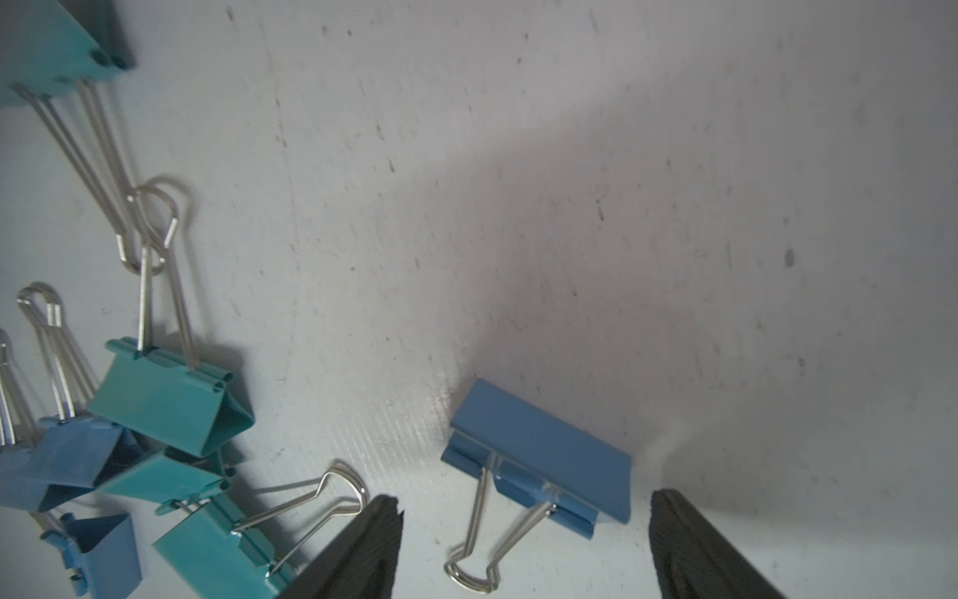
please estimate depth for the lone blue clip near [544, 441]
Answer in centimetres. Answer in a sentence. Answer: The lone blue clip near [544, 441] is at a depth of 9 centimetres.
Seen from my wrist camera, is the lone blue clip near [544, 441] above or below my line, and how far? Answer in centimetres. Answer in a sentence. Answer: In the gripper's frame, the lone blue clip near [544, 441] sits relative to its pointing line, up or down, at 2 centimetres up.
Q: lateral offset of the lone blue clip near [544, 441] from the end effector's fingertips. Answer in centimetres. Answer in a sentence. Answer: Laterally, the lone blue clip near [544, 441] lies away from the gripper tips by 1 centimetre right.
